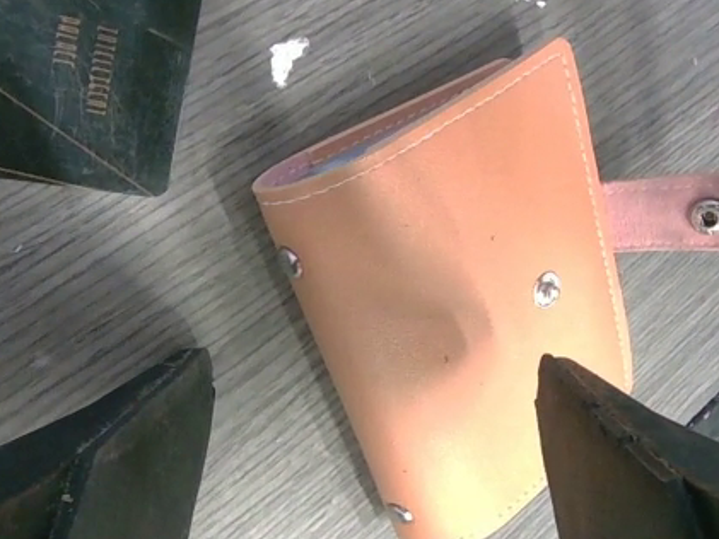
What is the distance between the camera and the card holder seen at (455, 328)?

159 mm

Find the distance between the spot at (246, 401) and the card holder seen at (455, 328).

48 mm

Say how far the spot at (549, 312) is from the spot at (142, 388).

97 mm

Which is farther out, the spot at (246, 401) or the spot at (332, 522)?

The spot at (332, 522)

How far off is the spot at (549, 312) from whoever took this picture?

174 mm

